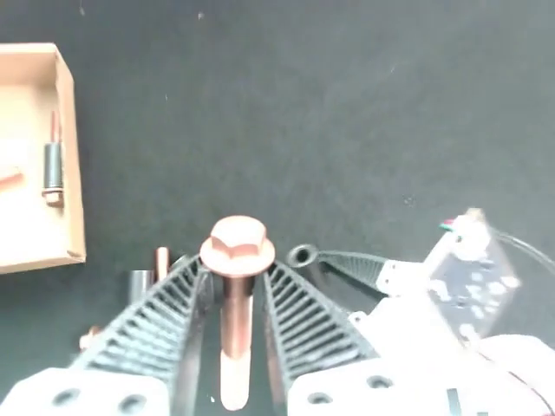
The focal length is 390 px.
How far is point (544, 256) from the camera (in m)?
0.344
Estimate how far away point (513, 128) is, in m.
0.379
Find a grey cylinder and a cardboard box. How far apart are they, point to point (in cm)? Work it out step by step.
Grey cylinder: pixel (53, 149), depth ≈ 29.0 cm
Cardboard box: pixel (41, 236), depth ≈ 28.0 cm
Offset across the image ≈ 6.3 cm
Depth offset = 29.0 - 28.0 = 1.0 cm
Straight-line distance = √(offset across the image² + depth offset²) = √(6.3² + 1.0²) = 6.4 cm
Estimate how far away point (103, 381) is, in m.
0.070
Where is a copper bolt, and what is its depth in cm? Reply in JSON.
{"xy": [238, 251], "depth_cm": 10.9}
